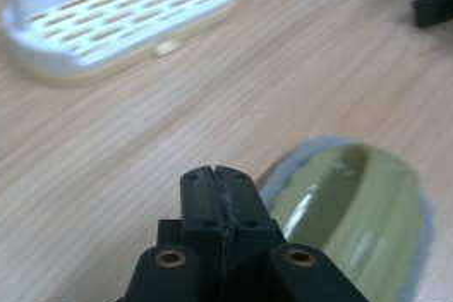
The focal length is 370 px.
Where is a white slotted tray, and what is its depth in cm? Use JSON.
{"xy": [83, 28], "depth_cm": 22.9}
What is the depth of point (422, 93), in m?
0.252
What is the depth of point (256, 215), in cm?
8.7
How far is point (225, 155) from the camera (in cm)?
20.8
